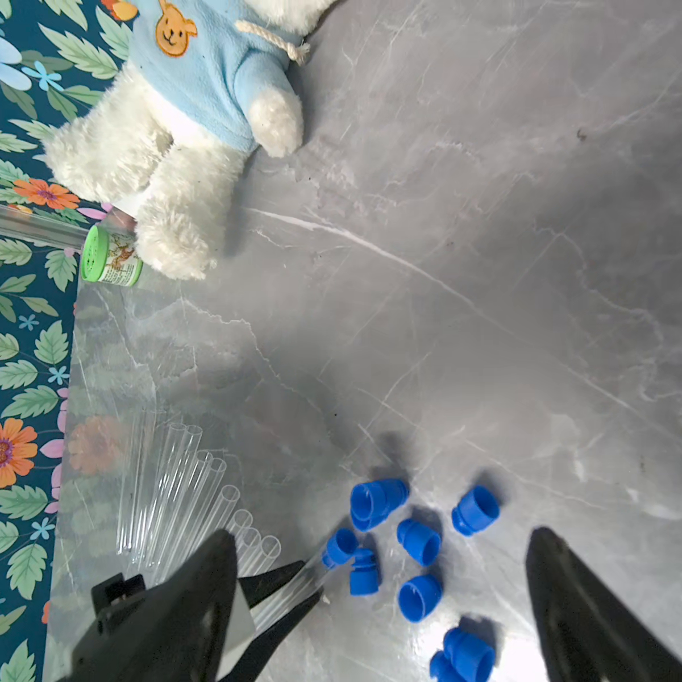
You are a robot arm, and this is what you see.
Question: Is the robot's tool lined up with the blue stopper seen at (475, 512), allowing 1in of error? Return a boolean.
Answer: false

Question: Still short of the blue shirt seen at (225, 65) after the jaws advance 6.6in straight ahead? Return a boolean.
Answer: true

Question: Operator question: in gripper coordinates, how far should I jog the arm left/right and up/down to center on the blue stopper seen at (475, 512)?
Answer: right by 4.6cm, down by 5.5cm

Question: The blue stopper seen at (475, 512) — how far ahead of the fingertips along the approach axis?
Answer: approximately 5.6cm

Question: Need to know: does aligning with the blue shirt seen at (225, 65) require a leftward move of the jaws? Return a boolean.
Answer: true

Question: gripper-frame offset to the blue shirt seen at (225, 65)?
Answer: left by 11.1cm, up by 12.7cm, forward by 27.3cm

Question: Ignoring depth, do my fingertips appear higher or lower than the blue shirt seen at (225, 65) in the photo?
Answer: lower

